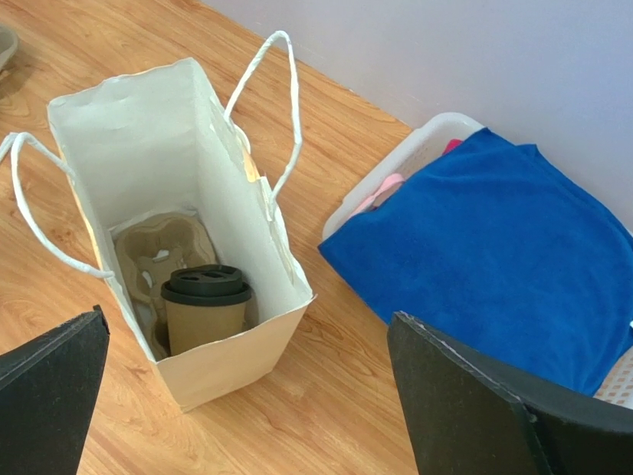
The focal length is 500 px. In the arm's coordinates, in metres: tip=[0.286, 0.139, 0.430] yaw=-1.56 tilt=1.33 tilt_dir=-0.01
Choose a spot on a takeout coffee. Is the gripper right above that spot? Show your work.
Takeout coffee: at (207, 303)
Spot straight below the gripper: (215, 450)
Error right in the image ≈ -0.014 m
Error up in the image ≈ 0.116 m
Image right, in the arm's axes = (cos(yaw), sin(yaw)) = (cos(-1.56), sin(-1.56)) = (0.011, -1.000)
Image up, in the arm's axes = (-sin(yaw), cos(yaw)) = (1.000, 0.011)
Move = error right × image right + error up × image up = -0.014 × (0.011, -1.000) + 0.116 × (1.000, 0.011) = (0.116, 0.015) m
Target = tip + move = (0.286, 0.139) + (0.116, 0.015) = (0.402, 0.154) m
Distance to move = √(0.116² + 0.015²) = 0.117 m
Lined up (within 0.02 m)? 0.117 ≥ 0.02, so no
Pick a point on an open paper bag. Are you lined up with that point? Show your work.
Open paper bag: at (168, 119)
Spot straight below the gripper: (215, 450)
Error right in the image ≈ -0.053 m
Error up in the image ≈ 0.253 m
Image right, in the arm's axes = (cos(yaw), sin(yaw)) = (cos(-1.56), sin(-1.56)) = (0.011, -1.000)
Image up, in the arm's axes = (-sin(yaw), cos(yaw)) = (1.000, 0.011)
Move = error right × image right + error up × image up = -0.053 × (0.011, -1.000) + 0.253 × (1.000, 0.011) = (0.252, 0.056) m
Target = tip + move = (0.286, 0.139) + (0.252, 0.056) = (0.538, 0.195) m
Distance to move = √(0.252² + 0.056²) = 0.258 m
Lined up (within 0.02 m)? 0.258 ≥ 0.02, so no
